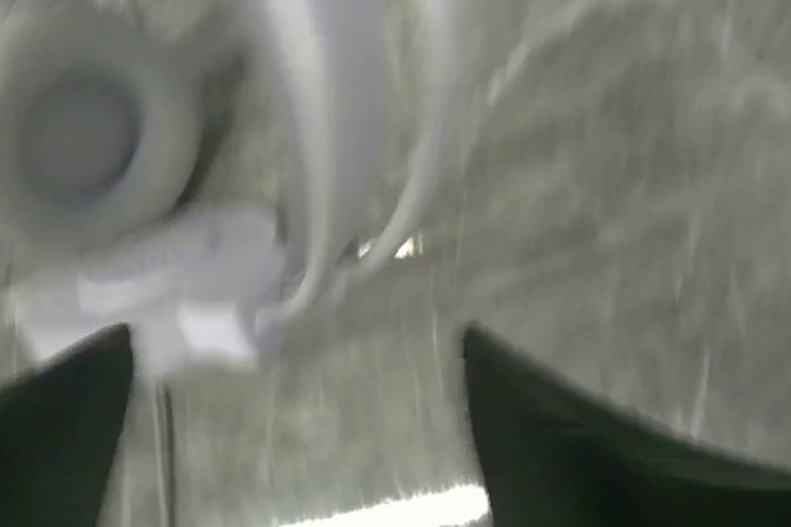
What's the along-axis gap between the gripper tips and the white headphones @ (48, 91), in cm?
11.9
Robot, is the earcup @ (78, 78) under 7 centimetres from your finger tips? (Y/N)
N.
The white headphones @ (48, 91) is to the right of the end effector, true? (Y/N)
N.
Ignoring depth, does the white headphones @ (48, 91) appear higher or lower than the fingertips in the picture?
Higher.
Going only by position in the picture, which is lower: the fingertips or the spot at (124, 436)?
The spot at (124, 436).
